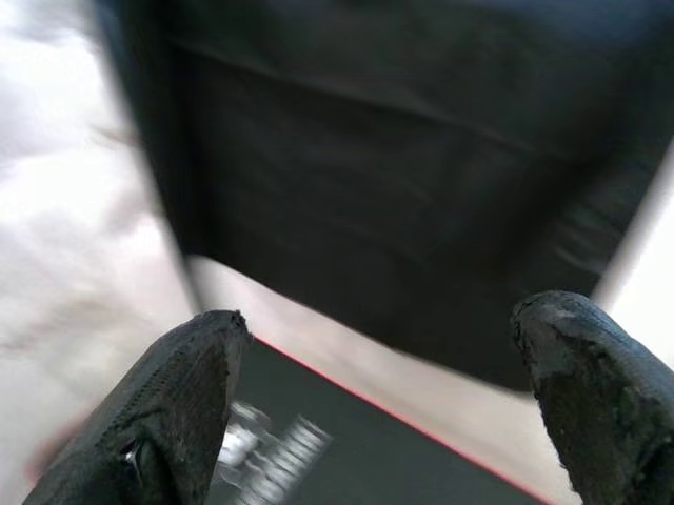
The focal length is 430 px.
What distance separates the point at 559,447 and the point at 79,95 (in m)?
0.615

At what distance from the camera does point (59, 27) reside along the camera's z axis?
0.489m

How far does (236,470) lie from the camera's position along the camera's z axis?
436 millimetres

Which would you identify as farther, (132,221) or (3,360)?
(132,221)

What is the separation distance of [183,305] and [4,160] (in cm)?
35.5

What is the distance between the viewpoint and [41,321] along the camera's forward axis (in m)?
0.543

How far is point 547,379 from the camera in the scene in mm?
87

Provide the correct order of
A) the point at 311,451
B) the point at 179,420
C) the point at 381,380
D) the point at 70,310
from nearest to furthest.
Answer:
1. the point at 179,420
2. the point at 311,451
3. the point at 70,310
4. the point at 381,380

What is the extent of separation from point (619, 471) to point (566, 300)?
3.2 centimetres

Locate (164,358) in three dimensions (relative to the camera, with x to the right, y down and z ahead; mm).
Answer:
(-30, 19, 75)

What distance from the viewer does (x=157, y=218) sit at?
26.17 inches

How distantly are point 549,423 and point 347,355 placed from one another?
744 mm

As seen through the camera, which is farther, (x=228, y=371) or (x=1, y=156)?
(x=1, y=156)

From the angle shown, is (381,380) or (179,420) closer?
(179,420)

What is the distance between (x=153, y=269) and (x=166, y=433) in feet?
2.177

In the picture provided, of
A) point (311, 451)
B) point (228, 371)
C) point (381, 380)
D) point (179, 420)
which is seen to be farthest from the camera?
point (381, 380)

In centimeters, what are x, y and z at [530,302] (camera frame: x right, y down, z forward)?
(4.4, 1.2, 9.6)

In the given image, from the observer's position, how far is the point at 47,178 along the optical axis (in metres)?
0.514

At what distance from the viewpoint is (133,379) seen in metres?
0.070

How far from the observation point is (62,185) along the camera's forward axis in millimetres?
530

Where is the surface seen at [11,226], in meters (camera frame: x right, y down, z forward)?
(-0.378, -0.025, 0.490)

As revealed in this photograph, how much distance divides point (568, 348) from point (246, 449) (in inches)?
17.61

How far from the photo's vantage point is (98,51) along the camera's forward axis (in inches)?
20.94
